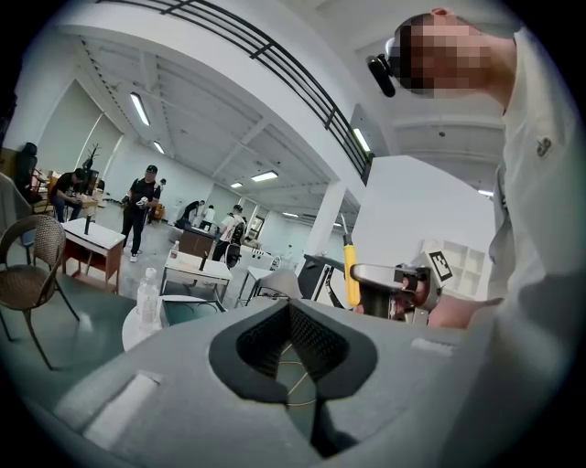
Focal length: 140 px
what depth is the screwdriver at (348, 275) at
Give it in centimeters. 21 cm, roughly.
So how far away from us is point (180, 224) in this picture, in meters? I'd estimate 3.79 m.
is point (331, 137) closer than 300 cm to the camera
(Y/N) Y
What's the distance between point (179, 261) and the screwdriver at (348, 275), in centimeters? Around 160 cm, point to point.
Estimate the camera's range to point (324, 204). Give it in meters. Maybe 2.39 m.
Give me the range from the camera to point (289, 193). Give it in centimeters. That's 421 cm.
